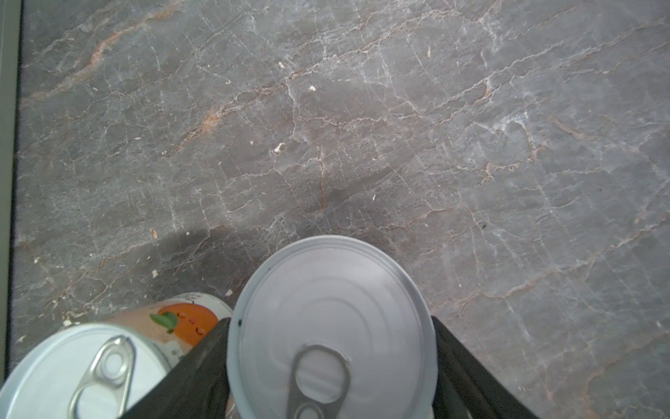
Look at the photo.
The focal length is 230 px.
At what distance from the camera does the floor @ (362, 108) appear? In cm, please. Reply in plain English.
It's roughly 16.3 centimetres from the lens.

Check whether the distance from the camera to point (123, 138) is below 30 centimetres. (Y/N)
Y

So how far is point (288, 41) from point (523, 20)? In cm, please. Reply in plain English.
Roughly 16.8 centimetres in a straight line.

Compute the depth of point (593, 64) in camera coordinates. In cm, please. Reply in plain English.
It's 15.7 centimetres away.

